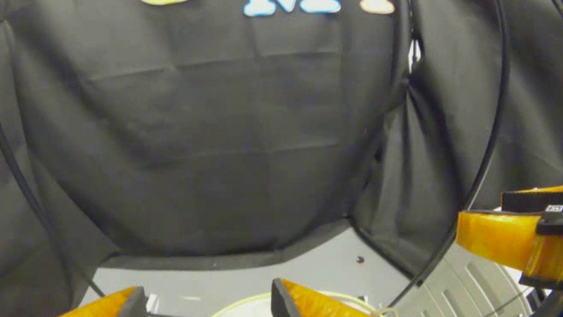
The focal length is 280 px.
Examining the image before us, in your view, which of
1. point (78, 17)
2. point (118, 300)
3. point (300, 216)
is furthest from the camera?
point (300, 216)

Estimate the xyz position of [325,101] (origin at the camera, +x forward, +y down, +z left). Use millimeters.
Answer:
(1004, -237, -173)

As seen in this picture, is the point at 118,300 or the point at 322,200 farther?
the point at 322,200

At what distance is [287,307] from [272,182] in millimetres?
915

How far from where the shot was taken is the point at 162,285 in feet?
2.726

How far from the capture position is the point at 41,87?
2.086 ft

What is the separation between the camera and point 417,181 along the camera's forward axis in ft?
3.524

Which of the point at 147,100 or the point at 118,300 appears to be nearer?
the point at 118,300

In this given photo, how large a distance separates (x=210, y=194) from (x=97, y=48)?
730mm

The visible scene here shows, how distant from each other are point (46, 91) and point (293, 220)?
1.116 metres

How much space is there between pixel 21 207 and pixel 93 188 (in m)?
0.293

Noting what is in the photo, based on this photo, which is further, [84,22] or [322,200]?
[322,200]

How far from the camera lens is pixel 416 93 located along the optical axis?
106.8 cm

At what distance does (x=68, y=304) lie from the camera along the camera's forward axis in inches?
26.29

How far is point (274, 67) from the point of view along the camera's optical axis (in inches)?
35.87

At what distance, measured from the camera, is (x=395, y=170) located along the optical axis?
1.162 meters

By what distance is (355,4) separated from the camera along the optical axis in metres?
0.934

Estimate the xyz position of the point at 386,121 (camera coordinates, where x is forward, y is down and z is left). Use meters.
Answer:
(1.166, -0.181, -0.482)

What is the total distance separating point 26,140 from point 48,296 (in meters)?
0.673

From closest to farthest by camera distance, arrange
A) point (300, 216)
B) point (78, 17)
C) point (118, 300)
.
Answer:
1. point (118, 300)
2. point (78, 17)
3. point (300, 216)

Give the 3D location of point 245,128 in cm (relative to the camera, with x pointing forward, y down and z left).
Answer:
(93.9, -11.6, 12.1)

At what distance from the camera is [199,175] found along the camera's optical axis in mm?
941

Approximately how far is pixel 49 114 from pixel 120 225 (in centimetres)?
56.5
